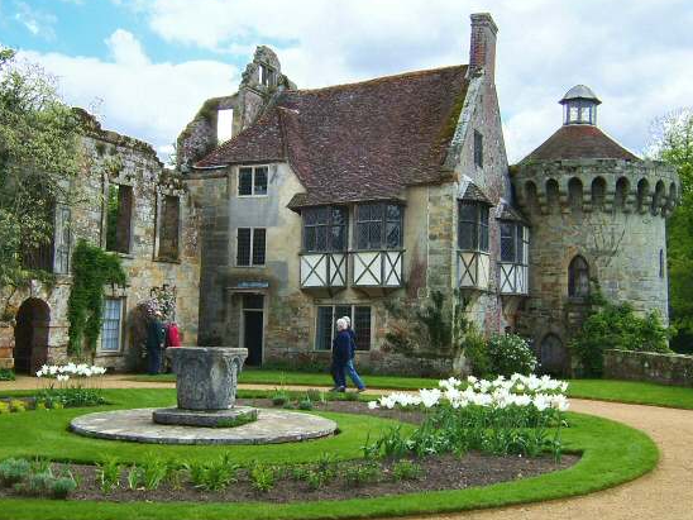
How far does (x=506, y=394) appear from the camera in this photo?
433 inches

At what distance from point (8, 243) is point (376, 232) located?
12.0 metres

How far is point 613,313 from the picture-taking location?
99.2 ft

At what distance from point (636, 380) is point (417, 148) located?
34.4 feet

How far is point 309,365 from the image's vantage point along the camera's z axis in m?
28.2

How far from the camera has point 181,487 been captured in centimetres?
845

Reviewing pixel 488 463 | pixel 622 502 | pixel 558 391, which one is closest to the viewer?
pixel 622 502

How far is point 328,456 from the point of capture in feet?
30.7

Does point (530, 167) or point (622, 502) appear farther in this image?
point (530, 167)

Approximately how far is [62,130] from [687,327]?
32065mm

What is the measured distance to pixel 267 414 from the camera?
14.1m

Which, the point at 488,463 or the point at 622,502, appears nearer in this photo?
the point at 622,502

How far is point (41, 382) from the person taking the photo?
69.1ft

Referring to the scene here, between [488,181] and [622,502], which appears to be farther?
[488,181]

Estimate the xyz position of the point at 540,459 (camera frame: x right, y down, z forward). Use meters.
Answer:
(2.57, 2.64, 10.64)

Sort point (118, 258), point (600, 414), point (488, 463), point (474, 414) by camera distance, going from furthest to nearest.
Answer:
point (118, 258)
point (600, 414)
point (474, 414)
point (488, 463)

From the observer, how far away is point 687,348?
42006 millimetres

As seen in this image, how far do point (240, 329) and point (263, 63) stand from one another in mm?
11459

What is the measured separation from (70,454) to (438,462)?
461 cm

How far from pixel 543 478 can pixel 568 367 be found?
75.0ft

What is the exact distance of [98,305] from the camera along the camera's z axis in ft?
82.2

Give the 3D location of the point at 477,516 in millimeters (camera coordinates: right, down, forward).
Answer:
(1274, 2499, 7823)

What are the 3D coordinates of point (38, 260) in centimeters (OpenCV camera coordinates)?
(-924, 0, 2406)
